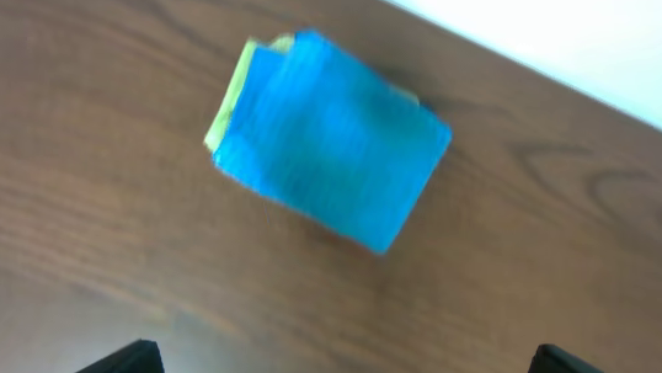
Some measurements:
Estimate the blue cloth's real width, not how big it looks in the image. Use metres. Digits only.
0.159
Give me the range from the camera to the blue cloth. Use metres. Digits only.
0.302
